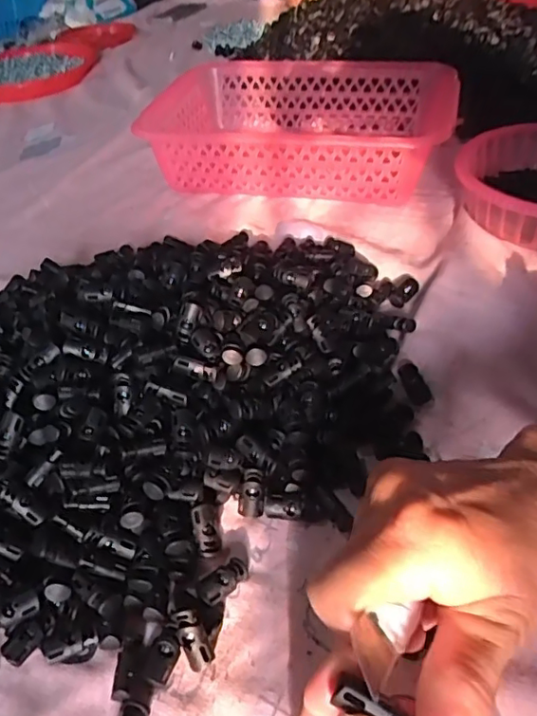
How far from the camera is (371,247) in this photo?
0.500 m

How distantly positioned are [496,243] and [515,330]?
107mm

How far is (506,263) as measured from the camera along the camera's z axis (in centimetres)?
47.1

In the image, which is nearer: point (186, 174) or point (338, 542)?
point (338, 542)

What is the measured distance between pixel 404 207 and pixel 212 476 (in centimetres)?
35.7

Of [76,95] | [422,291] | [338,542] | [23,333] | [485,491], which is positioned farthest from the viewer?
[76,95]

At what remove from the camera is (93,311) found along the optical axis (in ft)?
1.194

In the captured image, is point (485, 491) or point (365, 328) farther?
point (365, 328)

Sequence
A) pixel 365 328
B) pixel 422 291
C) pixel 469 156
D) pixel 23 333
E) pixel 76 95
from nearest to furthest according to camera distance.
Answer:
1. pixel 23 333
2. pixel 365 328
3. pixel 422 291
4. pixel 469 156
5. pixel 76 95

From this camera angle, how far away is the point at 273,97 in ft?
2.208

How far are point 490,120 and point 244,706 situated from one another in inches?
25.57

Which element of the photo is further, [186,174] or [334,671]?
[186,174]

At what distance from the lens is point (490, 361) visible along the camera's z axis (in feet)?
1.303

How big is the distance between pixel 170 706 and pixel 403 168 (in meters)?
0.456

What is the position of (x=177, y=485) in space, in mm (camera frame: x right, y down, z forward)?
(-51, 71, 308)

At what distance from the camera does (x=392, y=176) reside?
52.8 cm

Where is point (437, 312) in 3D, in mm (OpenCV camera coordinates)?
(124, -33, 427)

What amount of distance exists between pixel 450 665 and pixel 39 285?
14.04 inches

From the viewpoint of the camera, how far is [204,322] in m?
0.360

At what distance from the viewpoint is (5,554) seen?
27.5 centimetres

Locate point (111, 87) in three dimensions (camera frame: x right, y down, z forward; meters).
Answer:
(-0.247, -0.421, 0.873)

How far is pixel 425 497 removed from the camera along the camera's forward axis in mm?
209

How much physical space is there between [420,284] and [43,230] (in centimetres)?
37.7
